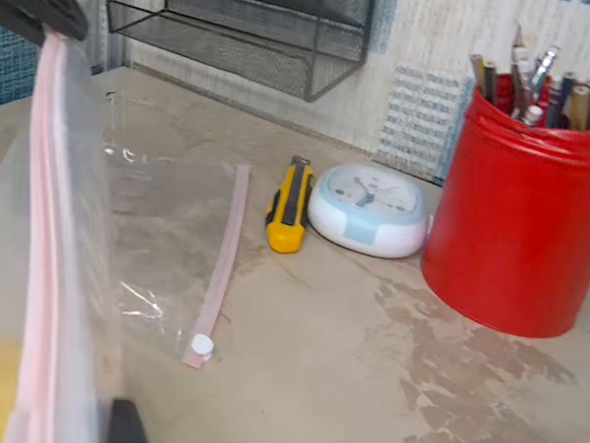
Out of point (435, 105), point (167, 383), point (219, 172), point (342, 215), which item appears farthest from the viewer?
point (435, 105)

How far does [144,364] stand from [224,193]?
0.237 metres

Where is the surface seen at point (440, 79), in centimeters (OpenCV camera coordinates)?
(14.7, -14.6, 66.6)

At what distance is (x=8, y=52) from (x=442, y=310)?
61.4 centimetres

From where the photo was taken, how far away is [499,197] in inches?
17.95

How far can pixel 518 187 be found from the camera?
44.5 centimetres

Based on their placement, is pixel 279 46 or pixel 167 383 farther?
pixel 279 46

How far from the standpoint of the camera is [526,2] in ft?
1.977

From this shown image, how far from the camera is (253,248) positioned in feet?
1.722

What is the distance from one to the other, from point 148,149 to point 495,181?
1.163ft

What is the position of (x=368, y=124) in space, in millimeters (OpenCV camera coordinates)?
(81, -112, 723)

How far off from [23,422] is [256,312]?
38.1 cm

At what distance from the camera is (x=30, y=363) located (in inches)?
3.35

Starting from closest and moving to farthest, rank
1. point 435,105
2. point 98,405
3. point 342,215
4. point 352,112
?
1. point 98,405
2. point 342,215
3. point 435,105
4. point 352,112

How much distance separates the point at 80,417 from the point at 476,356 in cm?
42.1

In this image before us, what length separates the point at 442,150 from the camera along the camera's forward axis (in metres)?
0.694

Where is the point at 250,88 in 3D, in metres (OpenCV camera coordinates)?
(-0.061, -0.170, 0.772)

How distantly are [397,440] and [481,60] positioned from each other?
0.247m

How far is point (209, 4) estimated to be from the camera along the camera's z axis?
30.22 inches

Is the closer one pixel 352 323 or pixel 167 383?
pixel 167 383

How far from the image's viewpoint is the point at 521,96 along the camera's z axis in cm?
43.8

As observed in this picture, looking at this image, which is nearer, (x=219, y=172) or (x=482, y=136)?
(x=482, y=136)

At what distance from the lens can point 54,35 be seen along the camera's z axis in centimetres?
23.6
